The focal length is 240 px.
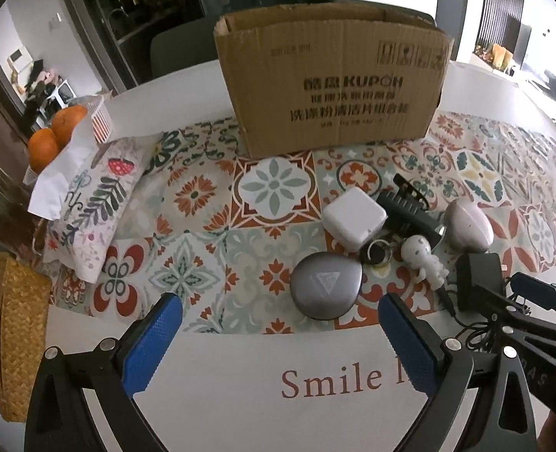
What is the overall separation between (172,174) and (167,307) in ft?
0.76

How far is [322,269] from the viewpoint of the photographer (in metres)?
0.17

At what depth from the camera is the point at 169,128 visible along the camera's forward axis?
0.34 m

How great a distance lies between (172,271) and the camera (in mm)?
219

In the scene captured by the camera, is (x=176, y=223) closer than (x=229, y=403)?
No

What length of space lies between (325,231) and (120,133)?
1.449 ft

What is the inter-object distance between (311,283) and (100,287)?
247mm

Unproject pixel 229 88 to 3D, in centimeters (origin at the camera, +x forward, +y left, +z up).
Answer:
(18.4, 4.4, 12.2)

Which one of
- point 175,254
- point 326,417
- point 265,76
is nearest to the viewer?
point 326,417

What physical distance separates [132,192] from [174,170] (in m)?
0.07

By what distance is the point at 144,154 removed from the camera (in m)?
0.28

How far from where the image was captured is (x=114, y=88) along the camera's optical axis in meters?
1.16

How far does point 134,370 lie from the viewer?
6.1 cm

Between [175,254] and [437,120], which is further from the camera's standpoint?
[437,120]

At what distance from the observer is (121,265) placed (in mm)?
231

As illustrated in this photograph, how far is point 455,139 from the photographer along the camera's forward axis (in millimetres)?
258

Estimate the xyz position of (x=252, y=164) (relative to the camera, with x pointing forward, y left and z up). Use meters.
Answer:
(0.268, 0.030, 0.072)
